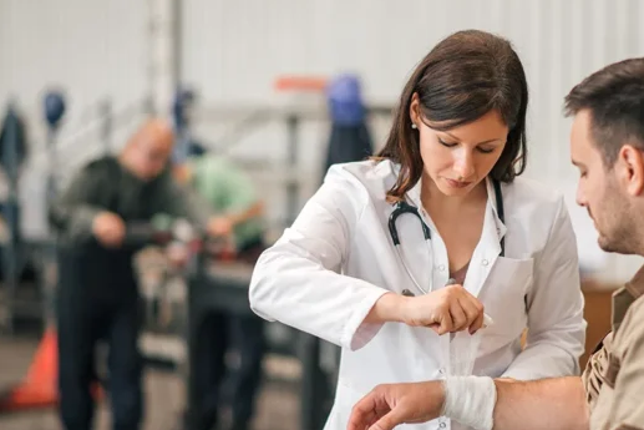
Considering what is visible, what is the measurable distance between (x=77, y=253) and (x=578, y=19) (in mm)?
4235

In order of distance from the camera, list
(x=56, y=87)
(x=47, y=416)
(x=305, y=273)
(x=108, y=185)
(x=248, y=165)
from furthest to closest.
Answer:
(x=56, y=87), (x=248, y=165), (x=47, y=416), (x=108, y=185), (x=305, y=273)

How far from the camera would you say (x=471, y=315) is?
84.4 inches

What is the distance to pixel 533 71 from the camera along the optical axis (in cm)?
982

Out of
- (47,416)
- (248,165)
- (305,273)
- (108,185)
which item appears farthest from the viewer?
(248,165)

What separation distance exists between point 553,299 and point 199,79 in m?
11.1

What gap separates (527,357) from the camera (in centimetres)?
245

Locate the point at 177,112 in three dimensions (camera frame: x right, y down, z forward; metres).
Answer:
(-1.20, -0.85, 10.81)

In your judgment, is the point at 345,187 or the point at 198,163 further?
the point at 198,163

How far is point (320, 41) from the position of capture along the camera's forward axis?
473 inches

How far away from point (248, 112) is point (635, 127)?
9.86 metres

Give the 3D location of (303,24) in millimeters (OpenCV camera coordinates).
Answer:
(-175, -1789, 12205)

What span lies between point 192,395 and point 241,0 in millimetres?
5924

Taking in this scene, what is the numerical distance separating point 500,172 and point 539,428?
0.53 meters

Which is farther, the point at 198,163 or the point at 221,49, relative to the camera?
the point at 221,49

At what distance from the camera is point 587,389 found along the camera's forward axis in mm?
2185

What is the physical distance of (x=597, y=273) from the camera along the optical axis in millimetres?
8927

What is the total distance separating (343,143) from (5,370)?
5.50 metres

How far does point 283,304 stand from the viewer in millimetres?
2364

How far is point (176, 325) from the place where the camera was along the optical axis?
1155 centimetres

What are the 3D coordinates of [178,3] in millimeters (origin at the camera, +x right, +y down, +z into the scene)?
(-1509, -2232, 13750)

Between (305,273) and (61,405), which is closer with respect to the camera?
(305,273)

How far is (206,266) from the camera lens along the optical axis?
7845mm
